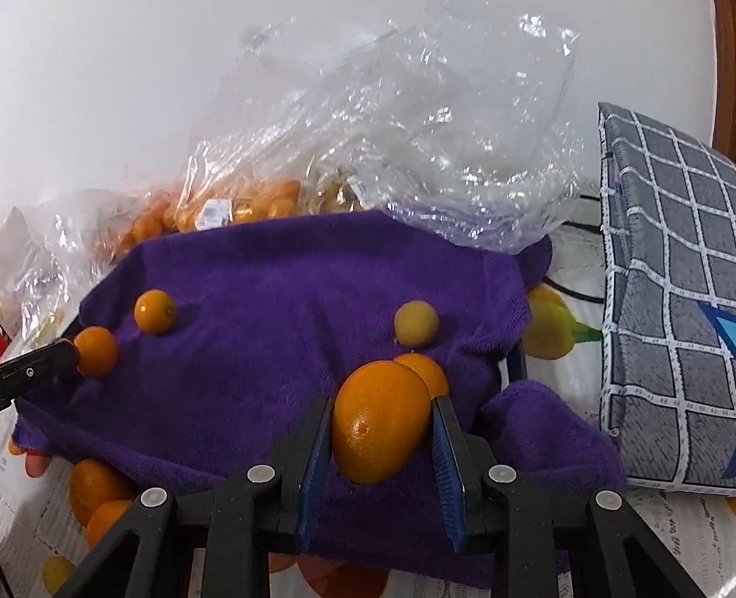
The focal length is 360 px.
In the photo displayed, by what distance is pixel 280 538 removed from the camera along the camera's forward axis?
2.43 inches

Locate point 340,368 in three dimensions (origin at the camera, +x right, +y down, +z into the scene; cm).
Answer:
(-1.5, 3.7, 18.9)

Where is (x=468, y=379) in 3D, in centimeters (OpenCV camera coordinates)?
(4.5, 3.6, 15.3)

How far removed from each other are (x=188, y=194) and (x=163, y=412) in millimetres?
290

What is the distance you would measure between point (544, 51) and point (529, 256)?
0.132 meters

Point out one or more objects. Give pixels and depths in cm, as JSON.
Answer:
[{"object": "orange", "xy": [378, 429], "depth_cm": 9.9}]

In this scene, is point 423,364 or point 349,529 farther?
point 423,364

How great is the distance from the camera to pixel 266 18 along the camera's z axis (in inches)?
12.43

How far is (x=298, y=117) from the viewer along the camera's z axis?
34.3cm

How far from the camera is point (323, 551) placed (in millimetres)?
109

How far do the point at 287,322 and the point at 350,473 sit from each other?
0.457 feet

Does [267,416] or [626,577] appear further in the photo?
[267,416]

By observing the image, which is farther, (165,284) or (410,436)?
(165,284)

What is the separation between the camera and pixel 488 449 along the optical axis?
0.280 feet

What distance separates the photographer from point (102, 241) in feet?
1.117

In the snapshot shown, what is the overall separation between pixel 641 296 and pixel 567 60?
0.481 feet

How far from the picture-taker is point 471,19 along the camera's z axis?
167mm

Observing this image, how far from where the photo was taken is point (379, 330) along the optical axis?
0.206 meters
